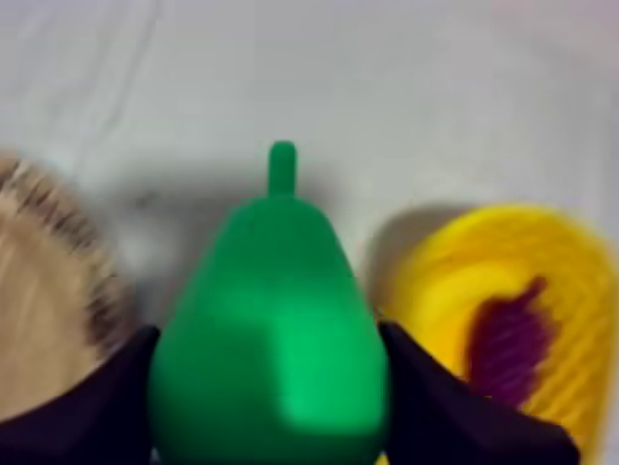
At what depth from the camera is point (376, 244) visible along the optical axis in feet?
1.192

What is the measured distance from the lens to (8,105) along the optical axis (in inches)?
12.54

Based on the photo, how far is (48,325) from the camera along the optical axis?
302 millimetres

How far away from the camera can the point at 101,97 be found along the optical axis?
1.099 ft

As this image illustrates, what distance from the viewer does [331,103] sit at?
14.58 inches

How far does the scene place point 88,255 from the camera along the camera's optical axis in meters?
0.310

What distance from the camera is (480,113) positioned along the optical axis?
39.9 cm

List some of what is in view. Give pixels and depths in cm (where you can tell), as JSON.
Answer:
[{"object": "cloth", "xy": [416, 98], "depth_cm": 38.7}, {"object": "pear", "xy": [273, 348]}, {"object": "basket", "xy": [591, 285], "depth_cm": 31.3}]

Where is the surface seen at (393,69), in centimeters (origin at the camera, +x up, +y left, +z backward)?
(13.7, -7.2, -38.6)

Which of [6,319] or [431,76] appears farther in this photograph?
[431,76]

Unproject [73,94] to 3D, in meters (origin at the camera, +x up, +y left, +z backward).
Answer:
(0.108, 0.182, -0.331)

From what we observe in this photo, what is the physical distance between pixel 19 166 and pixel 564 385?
448 millimetres

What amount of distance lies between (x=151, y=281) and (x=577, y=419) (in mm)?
336

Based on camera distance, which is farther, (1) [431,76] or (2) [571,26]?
(2) [571,26]

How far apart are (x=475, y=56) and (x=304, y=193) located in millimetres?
213

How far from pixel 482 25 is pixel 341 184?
224 mm

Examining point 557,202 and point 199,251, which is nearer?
point 199,251

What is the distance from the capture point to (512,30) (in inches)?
16.61
